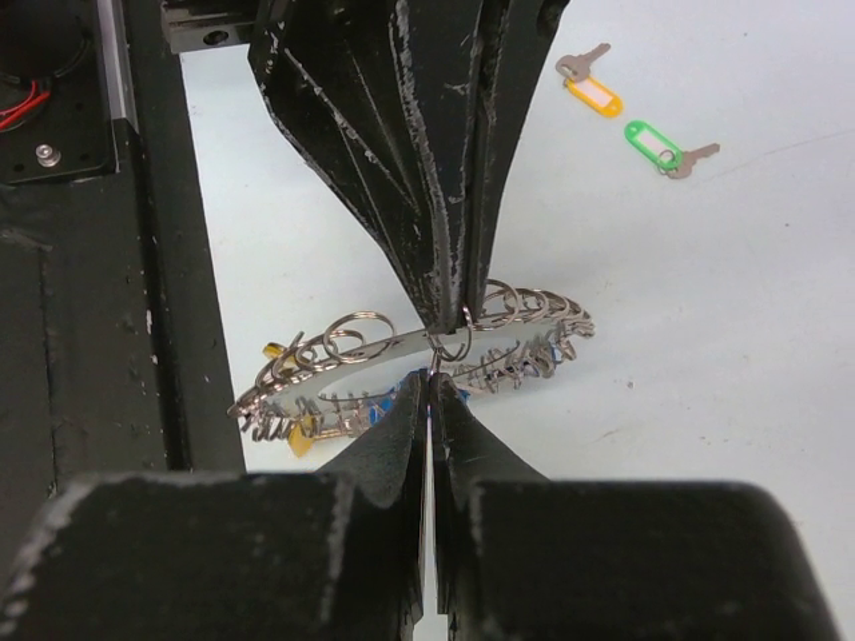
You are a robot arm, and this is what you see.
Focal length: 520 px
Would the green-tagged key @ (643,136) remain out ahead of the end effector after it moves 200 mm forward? Yes
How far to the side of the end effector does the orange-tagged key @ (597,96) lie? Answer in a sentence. The off-center distance of the orange-tagged key @ (597,96) from the gripper centerline is 129 mm right.
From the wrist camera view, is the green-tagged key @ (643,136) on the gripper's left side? No
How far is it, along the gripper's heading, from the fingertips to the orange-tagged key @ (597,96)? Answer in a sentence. The forward distance from the fingertips along the gripper's pointing direction to the orange-tagged key @ (597,96) is 310 mm.
